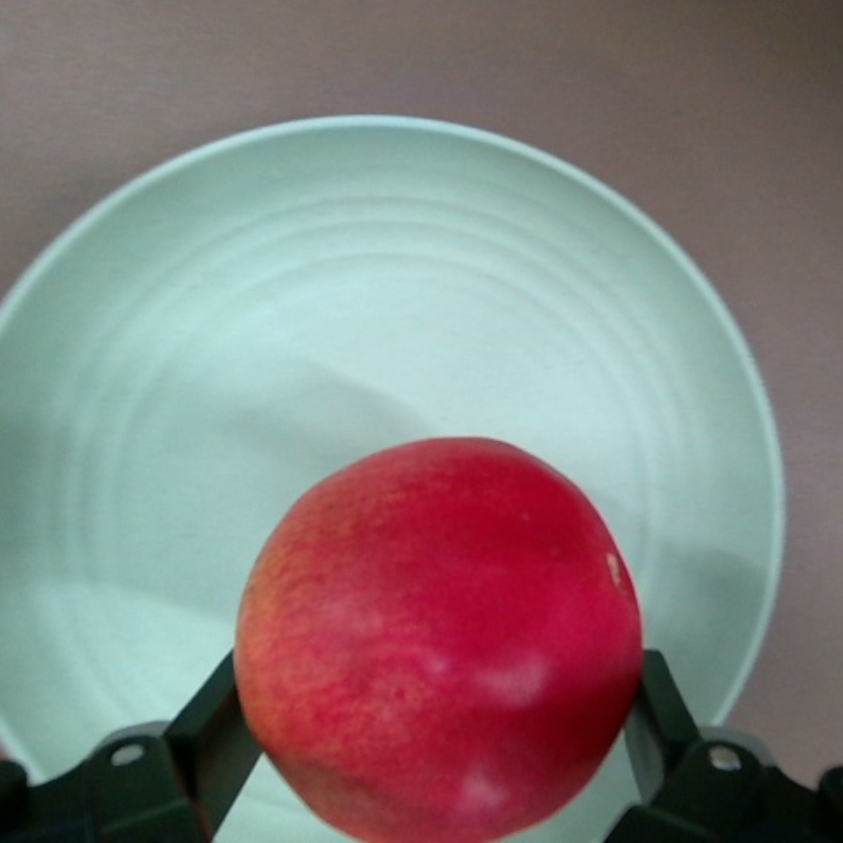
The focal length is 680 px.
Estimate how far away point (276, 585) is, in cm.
11.9
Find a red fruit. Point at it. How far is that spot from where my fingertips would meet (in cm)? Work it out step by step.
Where the fingertips would meet: pixel (453, 671), depth ≈ 16.4 cm
Red fruit: pixel (441, 627), depth ≈ 11.0 cm
Forward = object depth - fingertip depth = 11.0 - 16.4 = -5.4 cm
Right of the fingertips ≈ 0.2 cm
Down from the fingertips ≈ -2.7 cm
Total distance = sqrt(forward^2 + right^2 + down^2) = sqrt((-5.4)^2 + 0.2^2 + (-2.7)^2) = 6.0 cm
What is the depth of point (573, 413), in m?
0.205
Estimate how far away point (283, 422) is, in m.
0.196
